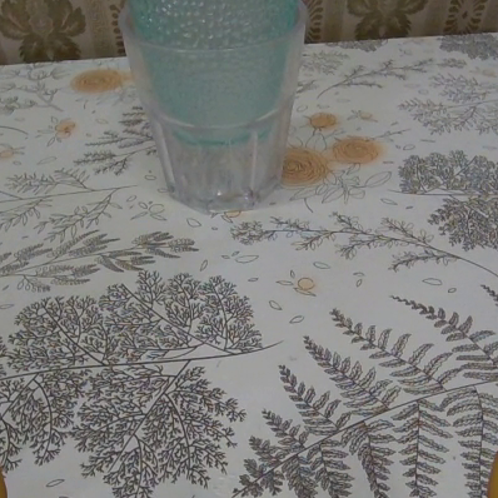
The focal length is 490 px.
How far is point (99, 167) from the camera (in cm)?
29.3
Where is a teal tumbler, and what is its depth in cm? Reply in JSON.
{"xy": [213, 11], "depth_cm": 18.2}
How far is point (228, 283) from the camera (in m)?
0.23
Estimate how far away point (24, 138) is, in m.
0.32
